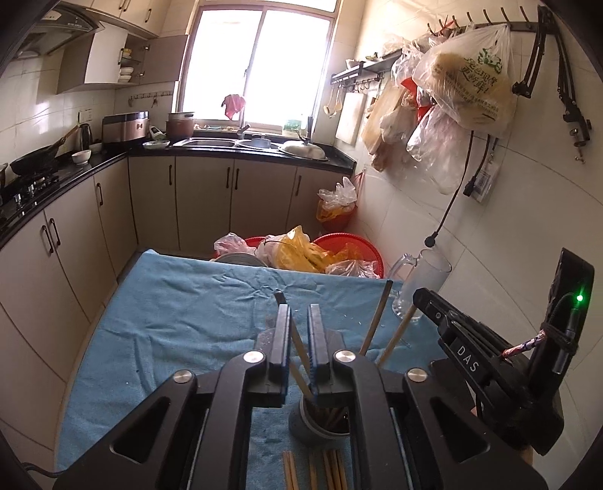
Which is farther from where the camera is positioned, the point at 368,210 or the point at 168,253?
the point at 168,253

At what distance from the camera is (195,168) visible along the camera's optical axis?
4.005ft

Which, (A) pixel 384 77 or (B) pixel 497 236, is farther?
(A) pixel 384 77

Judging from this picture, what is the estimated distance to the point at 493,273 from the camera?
423 mm

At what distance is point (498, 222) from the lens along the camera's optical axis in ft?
1.364

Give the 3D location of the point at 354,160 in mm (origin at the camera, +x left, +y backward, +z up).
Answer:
(-338, -1340, 567)

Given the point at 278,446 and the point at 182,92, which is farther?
the point at 182,92

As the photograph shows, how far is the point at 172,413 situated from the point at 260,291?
1.401 feet

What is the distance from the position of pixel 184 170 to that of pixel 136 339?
119.5 cm

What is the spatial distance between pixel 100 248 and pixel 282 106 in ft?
5.507

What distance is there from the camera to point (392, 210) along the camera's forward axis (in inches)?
36.11

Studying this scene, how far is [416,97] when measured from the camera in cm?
56.0

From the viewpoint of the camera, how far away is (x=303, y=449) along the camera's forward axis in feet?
0.743

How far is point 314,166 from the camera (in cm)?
131.5

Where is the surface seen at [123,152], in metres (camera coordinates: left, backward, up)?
(1.083, -1.022, 0.604)

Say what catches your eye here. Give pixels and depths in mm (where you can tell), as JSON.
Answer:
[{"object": "blue cloth", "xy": [181, 313], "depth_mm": 372}, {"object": "chopstick", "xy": [301, 353]}, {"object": "grey utensil cup", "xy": [316, 429], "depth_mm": 189}]

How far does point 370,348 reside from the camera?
39.3 cm

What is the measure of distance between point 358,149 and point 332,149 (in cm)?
43.3
